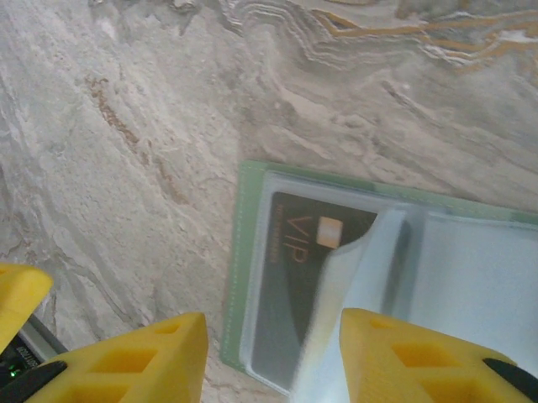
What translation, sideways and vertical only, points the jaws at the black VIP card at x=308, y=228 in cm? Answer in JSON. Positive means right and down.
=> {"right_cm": 1.4, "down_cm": -0.8}
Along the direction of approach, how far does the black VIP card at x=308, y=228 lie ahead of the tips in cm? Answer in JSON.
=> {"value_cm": 4.1}
